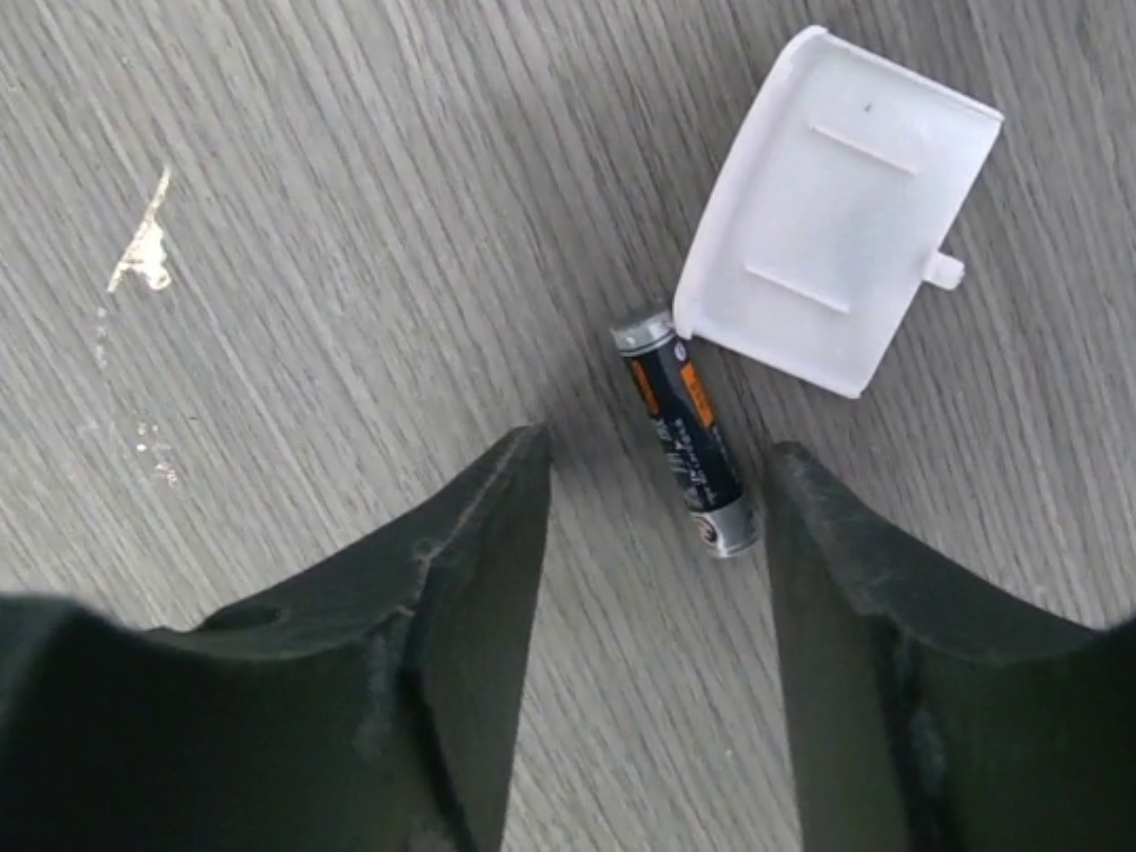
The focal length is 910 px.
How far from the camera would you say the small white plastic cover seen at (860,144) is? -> Around 136 mm
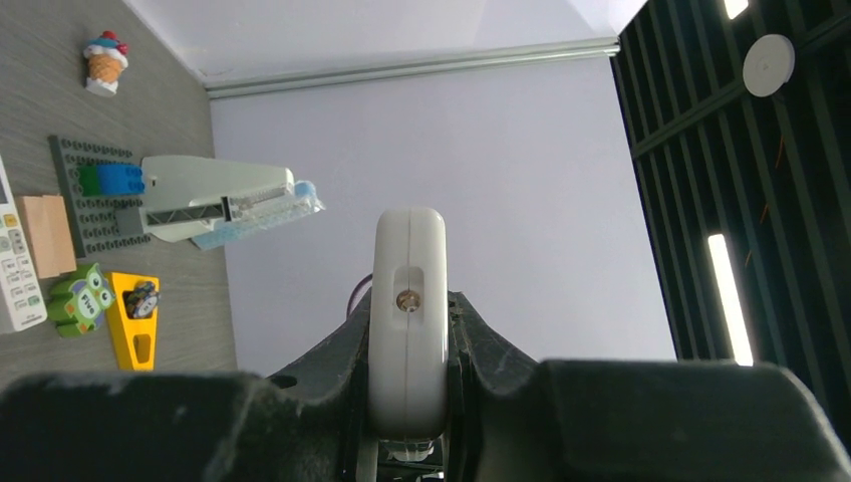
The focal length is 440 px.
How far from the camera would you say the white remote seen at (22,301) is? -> Around 356 mm
